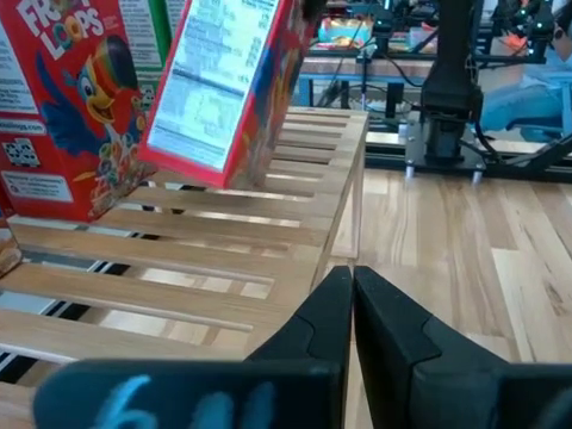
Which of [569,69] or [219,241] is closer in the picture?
[219,241]

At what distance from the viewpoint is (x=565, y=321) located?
344mm

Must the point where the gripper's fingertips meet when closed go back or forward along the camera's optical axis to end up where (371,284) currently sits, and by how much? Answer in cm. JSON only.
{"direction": "back", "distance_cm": 1.9}

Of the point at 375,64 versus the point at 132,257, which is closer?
the point at 132,257

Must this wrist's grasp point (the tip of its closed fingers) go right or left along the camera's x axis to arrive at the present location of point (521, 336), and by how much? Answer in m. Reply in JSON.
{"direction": "right", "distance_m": 0.196}

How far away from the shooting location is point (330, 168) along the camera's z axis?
264 mm

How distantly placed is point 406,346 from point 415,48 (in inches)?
70.82

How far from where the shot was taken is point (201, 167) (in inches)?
7.31

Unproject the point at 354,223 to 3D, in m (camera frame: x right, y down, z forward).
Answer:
(0.077, 0.010, 0.428)

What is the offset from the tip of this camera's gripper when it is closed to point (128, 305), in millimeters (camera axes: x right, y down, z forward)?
(-82, 16, 51)

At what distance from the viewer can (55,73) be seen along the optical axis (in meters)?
0.183

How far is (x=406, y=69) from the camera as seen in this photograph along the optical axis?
153.1 centimetres

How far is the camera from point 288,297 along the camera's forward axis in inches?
6.20

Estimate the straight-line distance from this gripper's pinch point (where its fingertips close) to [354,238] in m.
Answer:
0.337

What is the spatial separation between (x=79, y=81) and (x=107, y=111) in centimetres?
2.3

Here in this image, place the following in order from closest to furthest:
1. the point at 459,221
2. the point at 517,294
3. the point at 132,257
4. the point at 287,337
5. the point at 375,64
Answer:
the point at 287,337, the point at 132,257, the point at 517,294, the point at 459,221, the point at 375,64

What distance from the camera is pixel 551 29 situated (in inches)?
57.39

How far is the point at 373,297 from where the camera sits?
81 millimetres

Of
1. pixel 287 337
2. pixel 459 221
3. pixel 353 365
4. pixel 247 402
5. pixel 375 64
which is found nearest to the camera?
pixel 247 402

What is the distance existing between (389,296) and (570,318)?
374mm

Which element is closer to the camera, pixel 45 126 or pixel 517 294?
pixel 45 126

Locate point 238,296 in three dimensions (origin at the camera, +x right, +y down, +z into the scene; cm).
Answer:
(-1.9, 3.3, 16.0)

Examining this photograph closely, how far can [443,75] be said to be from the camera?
0.551 meters

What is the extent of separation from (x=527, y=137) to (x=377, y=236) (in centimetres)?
191.1

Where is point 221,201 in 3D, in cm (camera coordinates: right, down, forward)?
(-3.7, -0.7, 22.9)

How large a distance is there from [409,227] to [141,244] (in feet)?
1.267

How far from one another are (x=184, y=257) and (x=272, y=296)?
4.9cm
